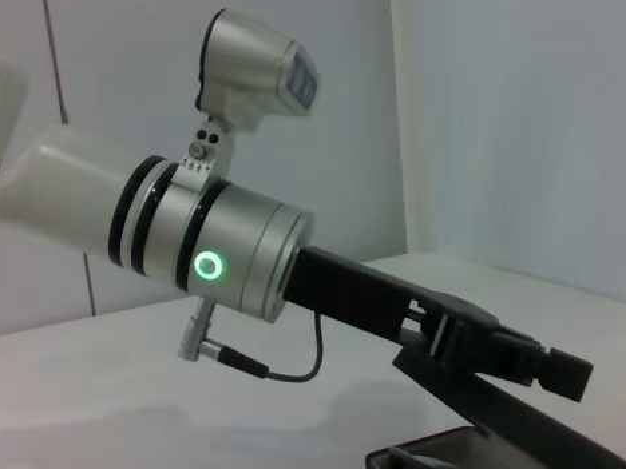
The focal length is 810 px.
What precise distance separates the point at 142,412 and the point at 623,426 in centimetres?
30.6

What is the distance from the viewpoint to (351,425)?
1.646ft

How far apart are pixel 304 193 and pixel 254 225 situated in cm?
54.0

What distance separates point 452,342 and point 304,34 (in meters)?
0.57

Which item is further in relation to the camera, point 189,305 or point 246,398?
point 189,305

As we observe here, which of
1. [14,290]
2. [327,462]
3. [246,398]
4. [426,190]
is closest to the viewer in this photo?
[327,462]

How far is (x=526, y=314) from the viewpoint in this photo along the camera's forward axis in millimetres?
693

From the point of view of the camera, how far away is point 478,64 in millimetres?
803

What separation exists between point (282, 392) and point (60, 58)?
380mm

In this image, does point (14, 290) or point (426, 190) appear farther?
point (426, 190)

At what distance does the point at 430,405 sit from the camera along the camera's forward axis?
521 millimetres

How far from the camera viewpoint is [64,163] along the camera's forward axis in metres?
0.34

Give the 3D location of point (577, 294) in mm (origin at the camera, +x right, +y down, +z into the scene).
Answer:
(240, 55, 736)

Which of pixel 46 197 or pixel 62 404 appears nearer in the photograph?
pixel 46 197

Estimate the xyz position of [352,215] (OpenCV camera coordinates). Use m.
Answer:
(0.045, -0.022, 0.925)

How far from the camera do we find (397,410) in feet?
1.69

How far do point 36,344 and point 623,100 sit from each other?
1.765 feet

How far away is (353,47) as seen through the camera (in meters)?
0.88

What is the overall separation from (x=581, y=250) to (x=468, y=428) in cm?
34.7

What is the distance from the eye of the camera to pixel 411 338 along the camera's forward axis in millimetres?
360

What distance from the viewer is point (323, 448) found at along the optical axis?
0.47 metres

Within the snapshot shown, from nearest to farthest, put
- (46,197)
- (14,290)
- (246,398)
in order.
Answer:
(46,197) → (246,398) → (14,290)

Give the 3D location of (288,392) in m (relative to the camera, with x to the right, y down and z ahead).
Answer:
(-0.017, 0.109, 0.563)
